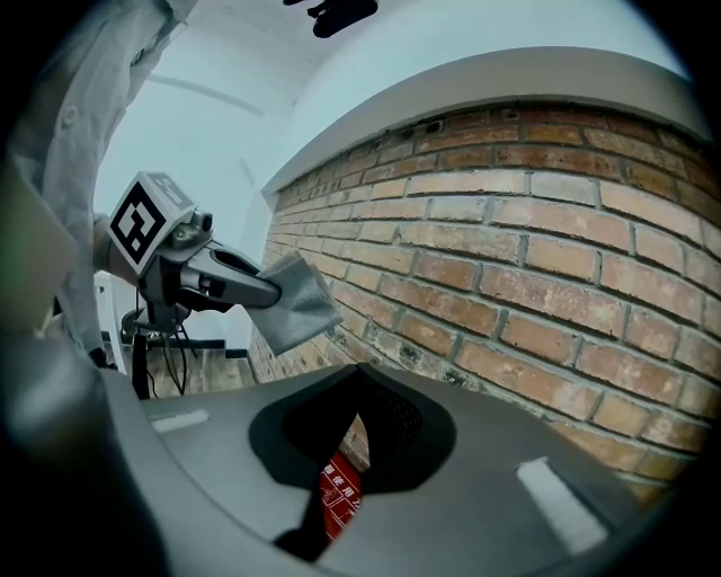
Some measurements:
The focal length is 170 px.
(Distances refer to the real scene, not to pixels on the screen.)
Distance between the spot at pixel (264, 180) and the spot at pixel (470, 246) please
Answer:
140.2 cm
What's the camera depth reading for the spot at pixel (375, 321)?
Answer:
37.7 cm
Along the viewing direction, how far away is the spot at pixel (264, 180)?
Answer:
106.2 cm
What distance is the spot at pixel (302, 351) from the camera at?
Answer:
59.7 cm
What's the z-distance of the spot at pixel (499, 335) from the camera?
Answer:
20.7 cm
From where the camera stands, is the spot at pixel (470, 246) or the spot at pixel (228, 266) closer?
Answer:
the spot at pixel (228, 266)
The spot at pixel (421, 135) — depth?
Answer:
33.8 cm
